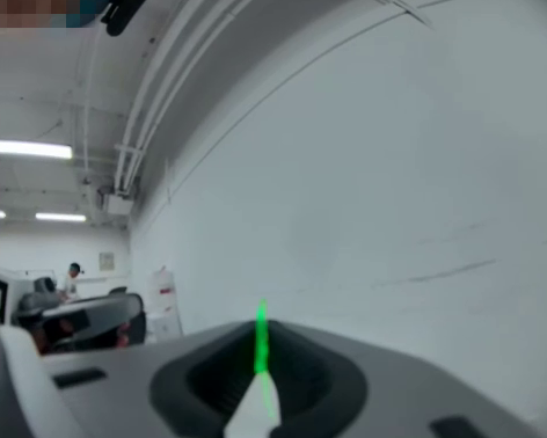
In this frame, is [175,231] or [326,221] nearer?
[326,221]

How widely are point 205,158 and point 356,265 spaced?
1271mm

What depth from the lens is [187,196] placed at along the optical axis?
146.4 centimetres

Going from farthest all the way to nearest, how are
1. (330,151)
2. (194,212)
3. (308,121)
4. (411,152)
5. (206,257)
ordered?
(194,212) → (206,257) → (308,121) → (330,151) → (411,152)

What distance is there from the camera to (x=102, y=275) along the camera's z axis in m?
3.471

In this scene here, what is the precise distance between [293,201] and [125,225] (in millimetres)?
5784

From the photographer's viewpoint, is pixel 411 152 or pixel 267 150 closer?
pixel 411 152

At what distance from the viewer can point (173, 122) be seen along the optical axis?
2.088 metres

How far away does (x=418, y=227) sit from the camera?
450 mm

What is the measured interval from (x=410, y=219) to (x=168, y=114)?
9.751 ft

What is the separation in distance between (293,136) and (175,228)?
1435 millimetres

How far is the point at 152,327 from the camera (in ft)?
4.200

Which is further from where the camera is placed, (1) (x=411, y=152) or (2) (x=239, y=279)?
(2) (x=239, y=279)

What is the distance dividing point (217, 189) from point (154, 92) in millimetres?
1929

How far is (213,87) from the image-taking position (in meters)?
1.452

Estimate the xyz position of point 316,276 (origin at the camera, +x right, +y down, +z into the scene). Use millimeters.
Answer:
(171, 220, 648)

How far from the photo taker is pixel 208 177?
48.84 inches

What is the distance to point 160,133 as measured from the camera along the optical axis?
2389 millimetres

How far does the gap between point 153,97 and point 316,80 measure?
7.526ft

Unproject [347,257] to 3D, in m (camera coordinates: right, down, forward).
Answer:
(0.260, 0.133, 0.585)

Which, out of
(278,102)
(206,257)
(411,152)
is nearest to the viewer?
(411,152)

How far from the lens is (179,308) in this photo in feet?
4.814

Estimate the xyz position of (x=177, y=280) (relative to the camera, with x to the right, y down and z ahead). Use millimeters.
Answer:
(-936, 597, 1503)
